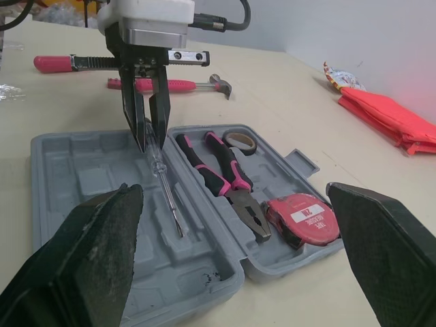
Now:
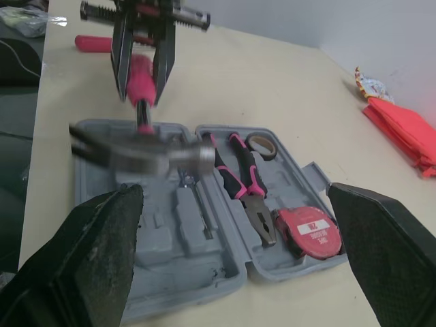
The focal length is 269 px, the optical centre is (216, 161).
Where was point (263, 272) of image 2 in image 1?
[262, 268]
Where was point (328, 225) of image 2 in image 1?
[322, 209]
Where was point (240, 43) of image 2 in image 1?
hidden
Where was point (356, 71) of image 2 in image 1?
[325, 66]
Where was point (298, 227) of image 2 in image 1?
[292, 215]
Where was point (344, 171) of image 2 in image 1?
[329, 157]
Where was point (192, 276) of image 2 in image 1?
[180, 285]
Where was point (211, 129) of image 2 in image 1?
[184, 131]
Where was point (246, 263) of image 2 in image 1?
[242, 261]
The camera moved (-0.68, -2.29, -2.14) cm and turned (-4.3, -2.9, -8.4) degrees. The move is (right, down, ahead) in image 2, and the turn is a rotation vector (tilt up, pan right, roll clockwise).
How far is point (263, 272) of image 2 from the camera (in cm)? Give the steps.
In image 1: (262, 268)
Lens distortion: small
Without the rotation = (262, 268) rotated by (4.3, 2.9, 8.4) degrees = (260, 252)
Parallax in y = 252 - 272 = -20 px
Pixels from centre = 252 - 161 = 91 px
Depth = (focal length * move down - pixels from centre * move ahead) / parallax = (269 * (-2.29) - 91 * (-2.14)) / (-20) = (-616.01 - (-194.74)) / (-20) = -421.27 / (-20) = 21.1 cm
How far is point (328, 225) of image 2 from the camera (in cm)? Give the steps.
In image 1: (322, 209)
Lens distortion: small
Without the rotation = (322, 209) rotated by (4.3, 2.9, 8.4) degrees = (330, 205)
Parallax in y = 205 - 225 = -20 px
Pixels from centre = 205 - 161 = 44 px
Depth = (focal length * move down - pixels from centre * move ahead) / parallax = (269 * (-2.29) - 44 * (-2.14)) / (-20) = (-616.01 - (-94.16)) / (-20) = -521.85 / (-20) = 26.1 cm
